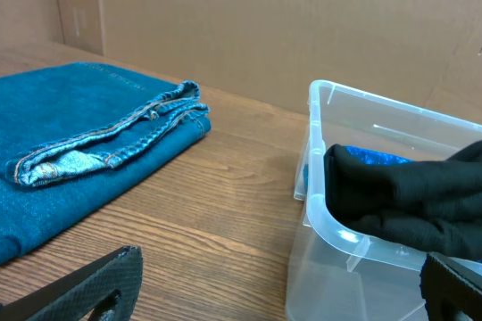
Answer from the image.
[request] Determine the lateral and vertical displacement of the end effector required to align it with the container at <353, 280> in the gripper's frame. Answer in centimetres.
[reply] Aligning the claw with the container at <353, 280> in gripper coordinates takes 4.6 centimetres right and 7.3 centimetres down.
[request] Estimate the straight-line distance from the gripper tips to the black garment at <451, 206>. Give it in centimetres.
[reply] Distance is 11.4 centimetres.
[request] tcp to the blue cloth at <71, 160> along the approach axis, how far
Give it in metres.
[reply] 0.169 metres ahead.
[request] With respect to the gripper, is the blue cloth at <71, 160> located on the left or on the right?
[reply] From what I can see, left.
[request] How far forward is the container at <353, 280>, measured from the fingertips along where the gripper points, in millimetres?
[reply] About 58 millimetres.
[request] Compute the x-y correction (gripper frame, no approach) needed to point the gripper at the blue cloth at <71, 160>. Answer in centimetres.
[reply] It's 19.3 centimetres left and 4.4 centimetres down in the gripper's frame.
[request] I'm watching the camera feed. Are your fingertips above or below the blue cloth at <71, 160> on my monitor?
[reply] In the image, the fingertips are below the blue cloth at <71, 160>.
